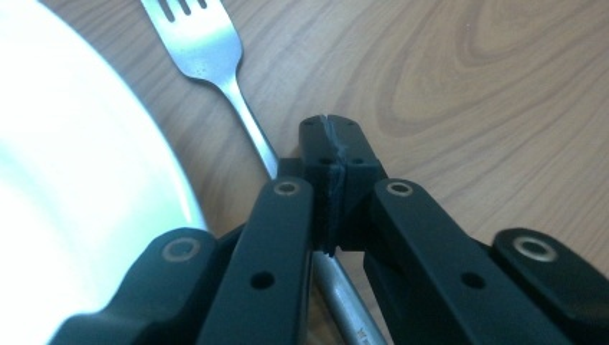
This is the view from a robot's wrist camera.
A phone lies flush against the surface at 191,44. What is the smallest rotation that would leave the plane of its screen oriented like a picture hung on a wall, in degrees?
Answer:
88
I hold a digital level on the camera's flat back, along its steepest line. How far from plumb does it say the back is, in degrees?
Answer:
79
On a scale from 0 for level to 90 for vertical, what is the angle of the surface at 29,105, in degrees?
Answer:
15
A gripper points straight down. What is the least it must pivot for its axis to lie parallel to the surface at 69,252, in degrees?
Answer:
42
